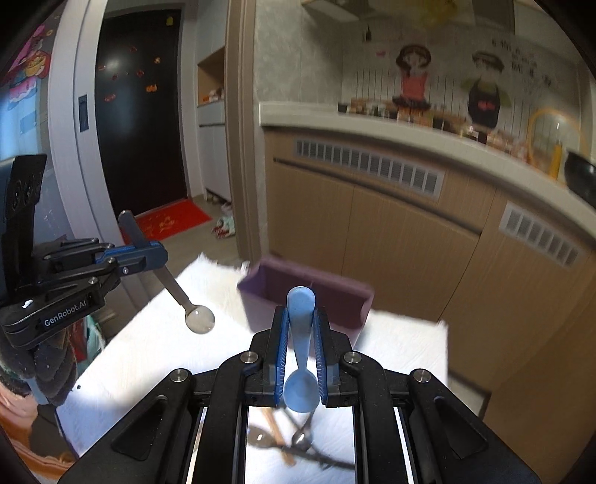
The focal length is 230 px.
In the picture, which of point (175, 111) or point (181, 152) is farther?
point (181, 152)

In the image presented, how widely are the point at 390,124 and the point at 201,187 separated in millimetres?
2177

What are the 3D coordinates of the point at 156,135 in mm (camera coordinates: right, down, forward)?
(-1395, -1144, 1717)

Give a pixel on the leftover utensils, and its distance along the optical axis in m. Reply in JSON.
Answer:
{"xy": [294, 443], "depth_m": 0.228}

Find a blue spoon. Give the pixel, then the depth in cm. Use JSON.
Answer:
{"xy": [301, 350], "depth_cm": 12.7}

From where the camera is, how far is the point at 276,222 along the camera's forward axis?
1.185m

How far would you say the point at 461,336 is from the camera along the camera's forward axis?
62.0cm

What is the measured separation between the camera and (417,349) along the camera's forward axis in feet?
1.145

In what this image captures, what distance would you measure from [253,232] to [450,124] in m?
1.060

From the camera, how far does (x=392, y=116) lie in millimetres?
840

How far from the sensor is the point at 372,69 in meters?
0.948

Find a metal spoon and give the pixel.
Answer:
(186, 298)

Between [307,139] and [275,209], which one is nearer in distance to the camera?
[307,139]

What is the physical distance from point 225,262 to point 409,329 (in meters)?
1.210

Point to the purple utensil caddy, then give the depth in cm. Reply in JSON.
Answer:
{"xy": [338, 299], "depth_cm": 35.0}

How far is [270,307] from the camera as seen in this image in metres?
0.310

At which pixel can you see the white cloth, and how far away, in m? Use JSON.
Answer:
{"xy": [157, 354], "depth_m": 0.325}

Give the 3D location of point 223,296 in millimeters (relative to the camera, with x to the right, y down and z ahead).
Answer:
(-158, 93, 457)

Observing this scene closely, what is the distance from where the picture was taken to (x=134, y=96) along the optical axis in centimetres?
135.0

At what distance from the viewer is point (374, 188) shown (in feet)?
2.298

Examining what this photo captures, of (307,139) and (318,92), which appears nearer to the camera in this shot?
(307,139)

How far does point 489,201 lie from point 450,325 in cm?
44.5
